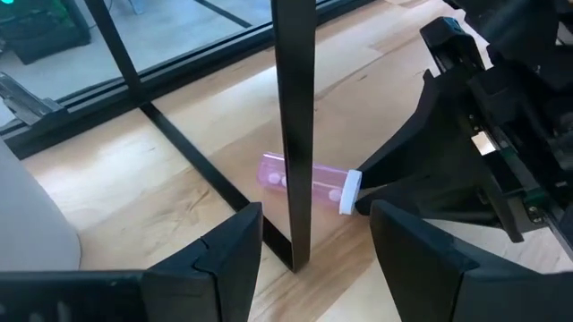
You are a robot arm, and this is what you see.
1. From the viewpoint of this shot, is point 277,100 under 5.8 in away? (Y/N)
N.
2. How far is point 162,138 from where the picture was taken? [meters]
Roughly 0.227 m.
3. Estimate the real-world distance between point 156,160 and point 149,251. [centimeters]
That's roughly 7.3 cm.
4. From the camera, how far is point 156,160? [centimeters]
21.2 cm or so.
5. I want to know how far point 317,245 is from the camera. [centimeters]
It's roughly 16.5 cm from the lens.
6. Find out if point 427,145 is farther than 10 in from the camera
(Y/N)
N.
